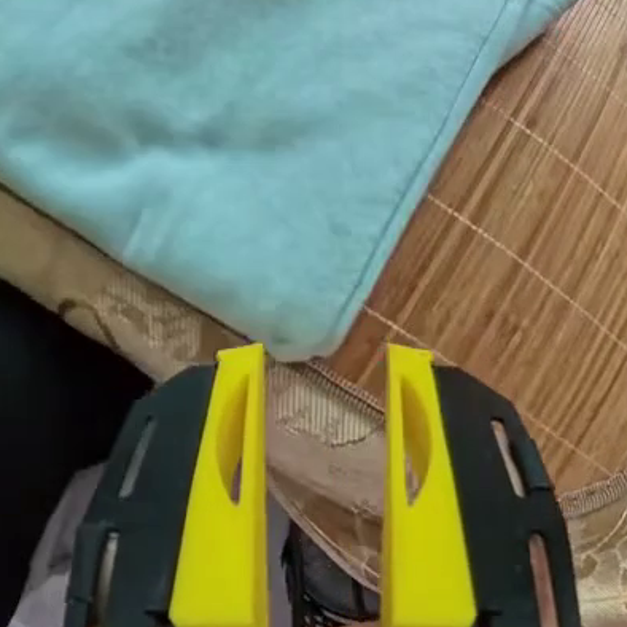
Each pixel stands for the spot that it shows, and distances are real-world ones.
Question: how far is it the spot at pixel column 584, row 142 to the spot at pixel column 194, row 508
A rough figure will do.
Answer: 29 cm.

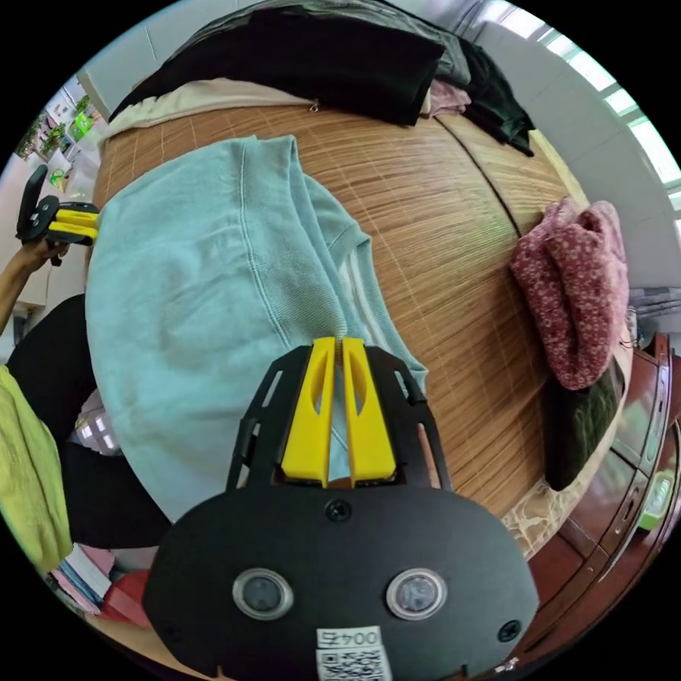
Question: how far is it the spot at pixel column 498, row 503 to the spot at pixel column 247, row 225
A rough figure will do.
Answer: 65 cm.

